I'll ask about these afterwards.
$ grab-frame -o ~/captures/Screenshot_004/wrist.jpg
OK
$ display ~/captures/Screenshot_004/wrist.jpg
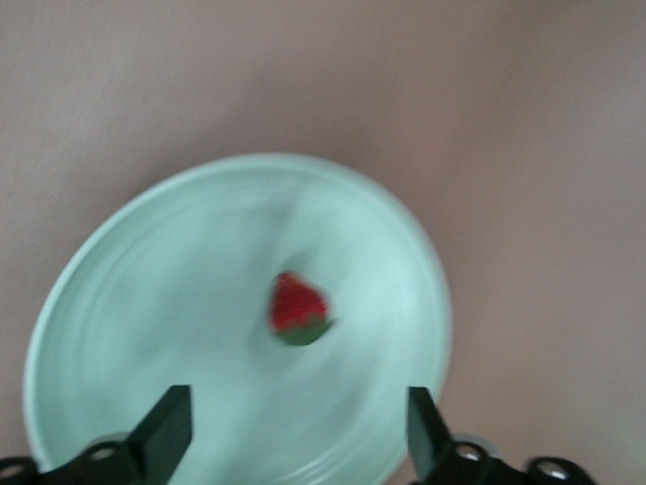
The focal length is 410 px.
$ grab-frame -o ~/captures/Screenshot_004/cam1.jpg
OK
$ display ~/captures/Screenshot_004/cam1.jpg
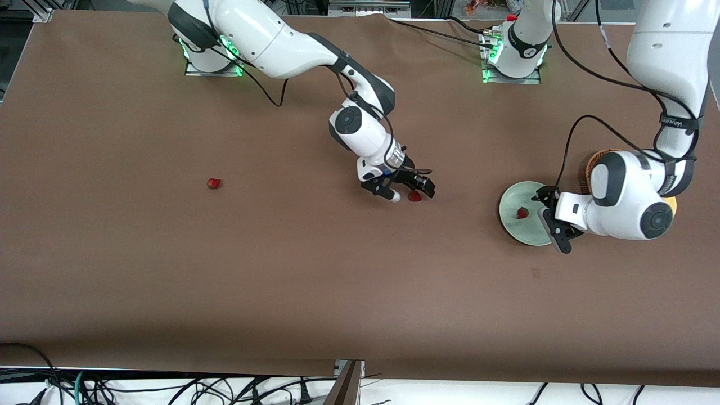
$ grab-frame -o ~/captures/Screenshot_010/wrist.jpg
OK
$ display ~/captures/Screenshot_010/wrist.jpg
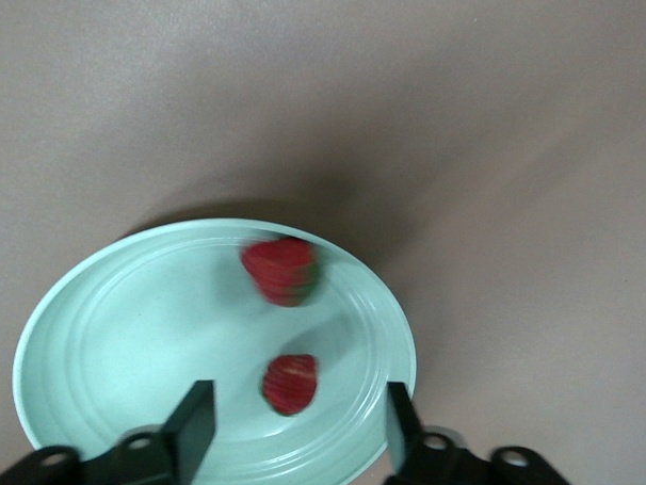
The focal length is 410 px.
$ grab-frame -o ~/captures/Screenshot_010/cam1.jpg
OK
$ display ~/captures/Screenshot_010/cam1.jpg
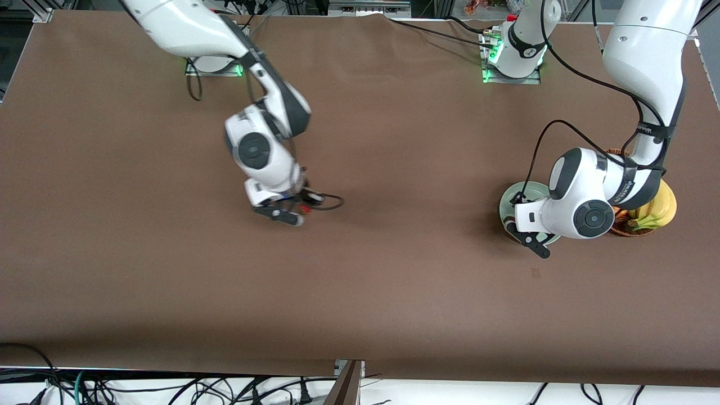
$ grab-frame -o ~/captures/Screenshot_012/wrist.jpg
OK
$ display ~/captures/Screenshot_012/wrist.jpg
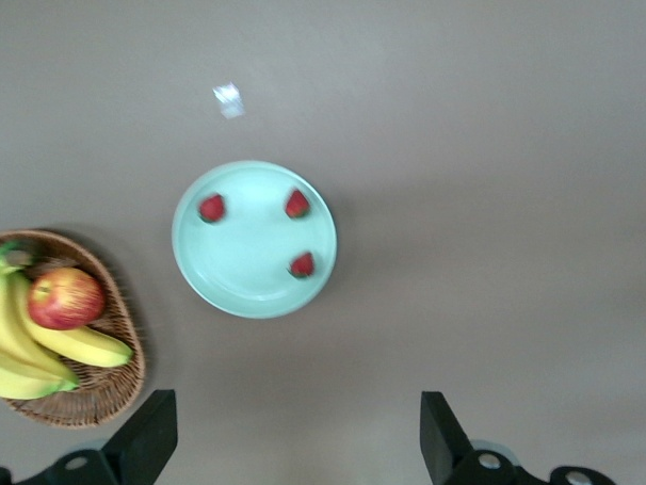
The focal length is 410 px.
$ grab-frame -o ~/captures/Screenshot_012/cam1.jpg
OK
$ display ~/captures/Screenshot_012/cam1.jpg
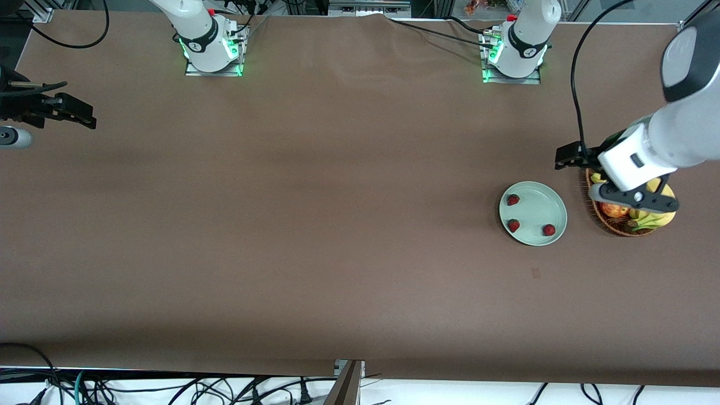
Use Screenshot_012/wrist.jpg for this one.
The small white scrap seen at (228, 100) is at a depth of 49 centimetres.
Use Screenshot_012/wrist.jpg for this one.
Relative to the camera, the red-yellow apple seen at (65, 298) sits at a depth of 48 centimetres.
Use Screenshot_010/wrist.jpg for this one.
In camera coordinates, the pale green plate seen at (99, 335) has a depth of 21 centimetres.
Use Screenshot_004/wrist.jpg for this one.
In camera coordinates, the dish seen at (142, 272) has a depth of 19 centimetres.
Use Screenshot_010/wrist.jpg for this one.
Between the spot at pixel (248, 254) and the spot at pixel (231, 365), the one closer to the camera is the spot at pixel (248, 254).
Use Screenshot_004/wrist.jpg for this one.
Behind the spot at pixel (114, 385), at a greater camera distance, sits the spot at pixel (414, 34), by 4 centimetres.
